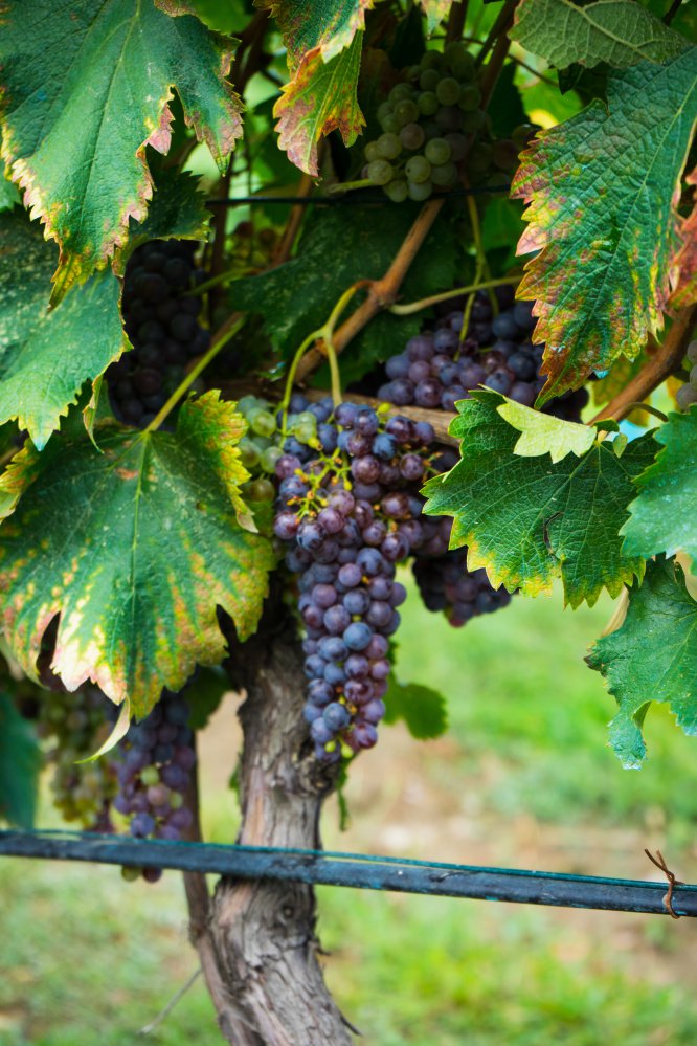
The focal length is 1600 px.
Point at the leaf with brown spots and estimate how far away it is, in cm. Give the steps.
Pixel: (319, 104)
Opposite edges: (292, 162), (357, 32)
Apparent size = √((357 − 292)² + (162 − 32)²) = 145 px
True size ≈ 7.1 cm
Distance from the camera = focal length × true size / apparent size = 1600 × 7.1 / 145 = 78.3 cm
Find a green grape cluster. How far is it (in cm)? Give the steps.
Pixel: (437, 130)
Opposite edges: (391, 199), (477, 71)
Apparent size = √((477 − 391)² + (199 − 71)²) = 154 px
True size ≈ 8.6 cm
Distance from the camera = focal length × true size / apparent size = 1600 × 8.6 / 154 = 89.4 cm
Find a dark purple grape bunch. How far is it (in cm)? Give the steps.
Pixel: (350, 556)
Opposite edges: (337, 760), (356, 405)
Apparent size = √((356 − 337)² + (760 − 405)²) = 356 px
True size ≈ 19.6 cm
Distance from the camera = focal length × true size / apparent size = 1600 × 19.6 / 356 = 88.1 cm
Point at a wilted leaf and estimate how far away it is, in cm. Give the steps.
Pixel: (539, 507)
Opposite edges: (455, 465), (642, 565)
Apparent size = √((642 − 455)² + (565 − 465)²) = 212 px
True size ≈ 10.8 cm
Distance from the camera = focal length × true size / apparent size = 1600 × 10.8 / 212 = 81.5 cm
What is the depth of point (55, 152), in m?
0.82
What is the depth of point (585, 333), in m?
0.78
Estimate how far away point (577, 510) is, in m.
0.81
